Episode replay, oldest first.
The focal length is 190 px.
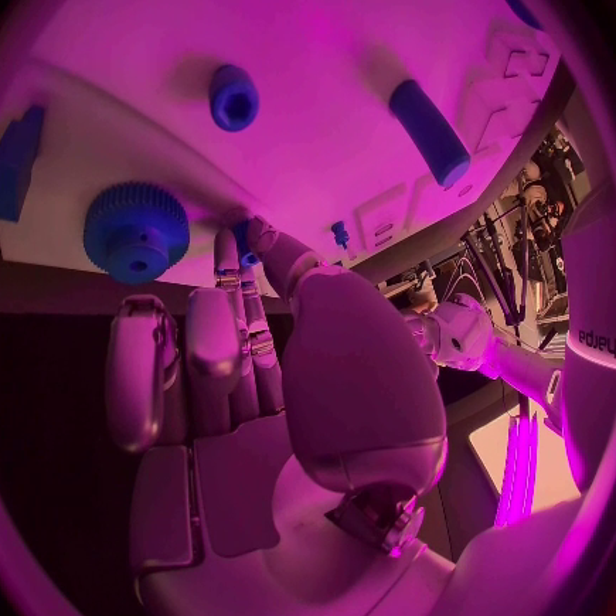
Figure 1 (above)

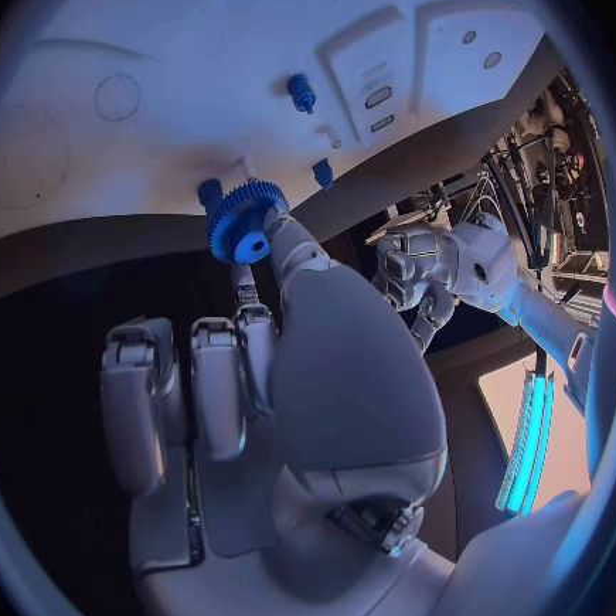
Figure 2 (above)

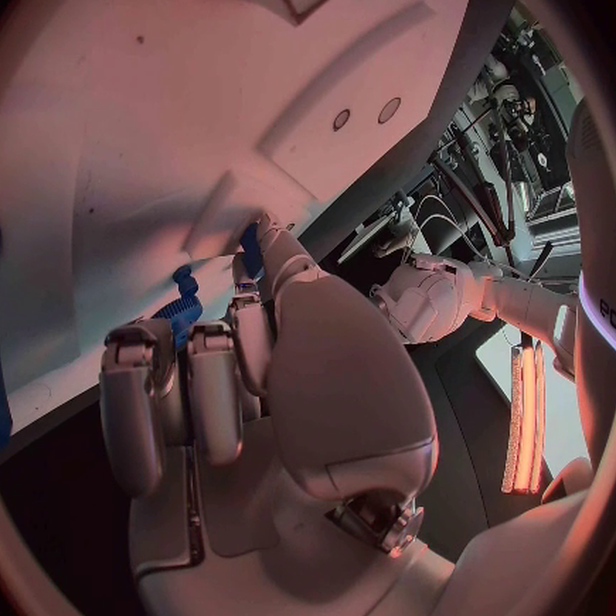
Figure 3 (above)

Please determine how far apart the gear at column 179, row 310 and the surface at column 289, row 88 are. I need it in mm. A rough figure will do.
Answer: I'd say 148mm.
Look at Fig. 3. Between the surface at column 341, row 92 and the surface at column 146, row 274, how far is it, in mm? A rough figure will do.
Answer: Estimated: 131mm.
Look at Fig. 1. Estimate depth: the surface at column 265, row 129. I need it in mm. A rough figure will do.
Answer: Somewhere near 67mm.
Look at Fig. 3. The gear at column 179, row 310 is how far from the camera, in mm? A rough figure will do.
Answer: About 136mm.
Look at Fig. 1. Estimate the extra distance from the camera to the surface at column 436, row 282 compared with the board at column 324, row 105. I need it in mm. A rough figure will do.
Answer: Roughly 1290mm.
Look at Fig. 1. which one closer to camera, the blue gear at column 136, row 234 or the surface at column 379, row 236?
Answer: The blue gear at column 136, row 234 is in front.
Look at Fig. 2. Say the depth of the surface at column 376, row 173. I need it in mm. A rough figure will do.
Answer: Its depth is about 278mm.
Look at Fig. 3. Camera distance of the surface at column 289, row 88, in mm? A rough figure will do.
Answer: About 59mm.
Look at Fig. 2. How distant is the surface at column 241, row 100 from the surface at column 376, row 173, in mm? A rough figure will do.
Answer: Straight line: 260mm.
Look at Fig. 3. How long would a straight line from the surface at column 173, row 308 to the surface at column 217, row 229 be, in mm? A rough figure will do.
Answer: The distance is about 79mm.
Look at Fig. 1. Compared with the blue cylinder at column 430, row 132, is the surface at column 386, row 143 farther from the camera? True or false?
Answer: True
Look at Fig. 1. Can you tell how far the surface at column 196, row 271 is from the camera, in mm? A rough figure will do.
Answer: The depth is 147mm.
